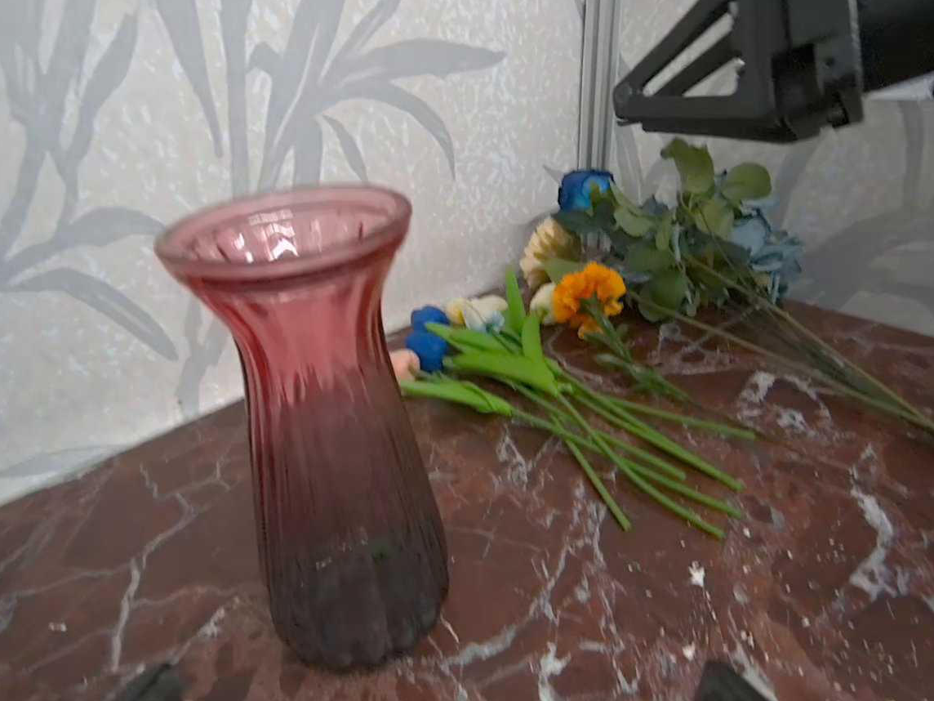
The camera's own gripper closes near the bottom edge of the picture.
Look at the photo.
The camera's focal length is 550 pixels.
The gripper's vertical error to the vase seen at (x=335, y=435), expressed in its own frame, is 4cm down.
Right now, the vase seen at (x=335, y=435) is 16cm from the gripper tips.
